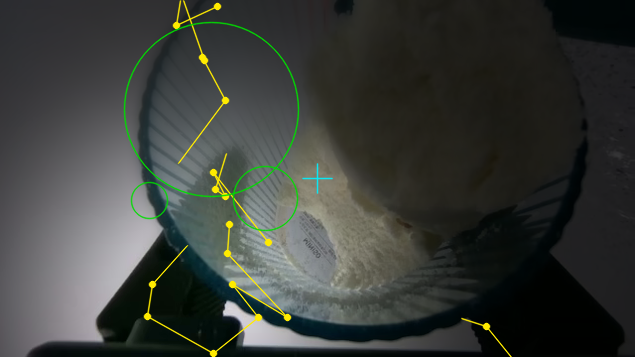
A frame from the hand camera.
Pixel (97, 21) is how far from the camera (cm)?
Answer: 33.9
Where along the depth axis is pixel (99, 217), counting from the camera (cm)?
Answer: 41.7
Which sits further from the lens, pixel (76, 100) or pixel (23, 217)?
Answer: pixel (23, 217)
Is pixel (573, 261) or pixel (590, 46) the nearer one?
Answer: pixel (590, 46)
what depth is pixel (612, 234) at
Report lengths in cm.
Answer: 35.4
